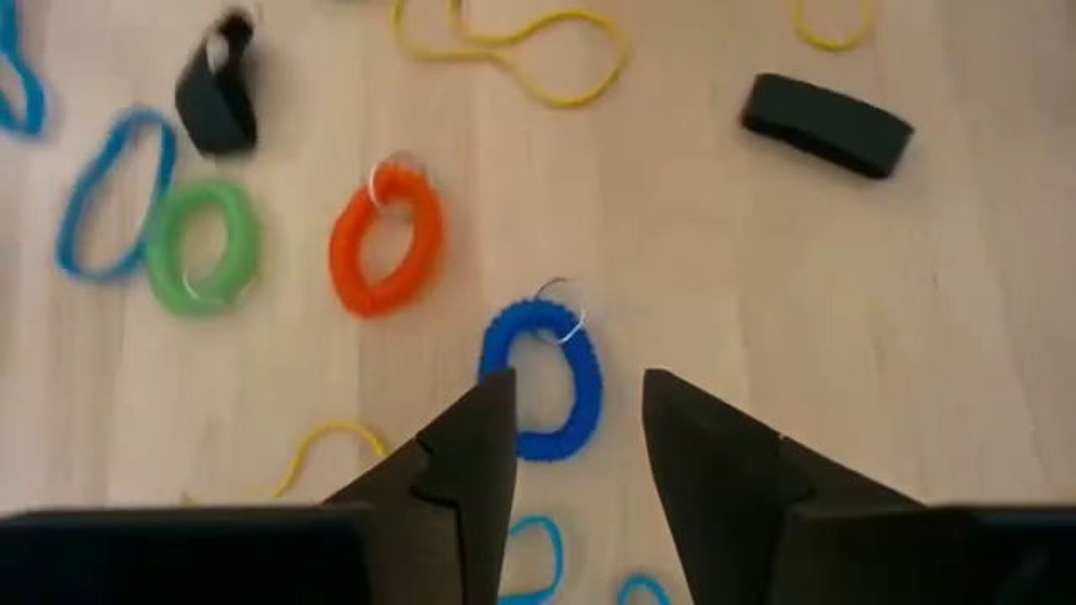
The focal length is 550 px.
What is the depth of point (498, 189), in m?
0.213
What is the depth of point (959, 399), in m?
0.188
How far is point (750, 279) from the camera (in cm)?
20.0
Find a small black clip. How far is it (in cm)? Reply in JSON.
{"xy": [214, 106], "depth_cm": 20.8}
